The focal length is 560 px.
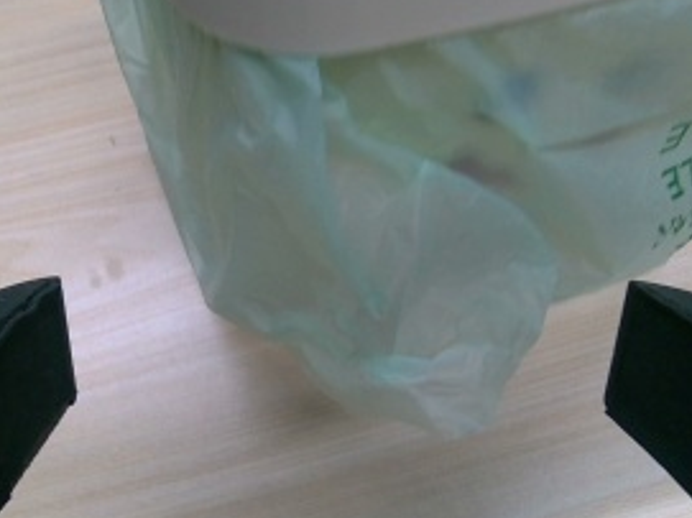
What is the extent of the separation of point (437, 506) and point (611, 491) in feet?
0.181

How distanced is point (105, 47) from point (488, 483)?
0.872ft

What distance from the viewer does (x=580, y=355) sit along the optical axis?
205 millimetres

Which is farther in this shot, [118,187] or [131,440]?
[118,187]

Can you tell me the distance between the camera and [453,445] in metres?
0.189

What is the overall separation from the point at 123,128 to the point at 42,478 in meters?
0.154

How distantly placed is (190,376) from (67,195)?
10.3 cm

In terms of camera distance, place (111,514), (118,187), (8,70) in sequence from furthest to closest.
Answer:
1. (8,70)
2. (118,187)
3. (111,514)

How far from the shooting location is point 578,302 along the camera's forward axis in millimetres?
215

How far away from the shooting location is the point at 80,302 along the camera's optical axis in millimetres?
209

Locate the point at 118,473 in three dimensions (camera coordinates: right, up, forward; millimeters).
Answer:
(-77, -73, 179)

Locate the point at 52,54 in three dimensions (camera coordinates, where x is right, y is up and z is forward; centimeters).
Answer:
(-15.2, 10.6, 27.4)

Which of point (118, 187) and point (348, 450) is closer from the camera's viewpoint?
point (348, 450)

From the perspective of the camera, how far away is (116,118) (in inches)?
9.96

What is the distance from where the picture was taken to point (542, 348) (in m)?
0.206

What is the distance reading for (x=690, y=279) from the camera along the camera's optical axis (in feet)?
0.725

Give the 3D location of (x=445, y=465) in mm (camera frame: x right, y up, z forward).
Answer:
(32, -68, 185)

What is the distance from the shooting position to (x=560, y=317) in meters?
0.211

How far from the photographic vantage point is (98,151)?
24.4 centimetres

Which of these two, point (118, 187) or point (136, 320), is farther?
point (118, 187)

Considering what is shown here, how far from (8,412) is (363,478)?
135mm

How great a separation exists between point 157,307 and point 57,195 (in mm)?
75

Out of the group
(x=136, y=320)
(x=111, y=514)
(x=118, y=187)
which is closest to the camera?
(x=111, y=514)
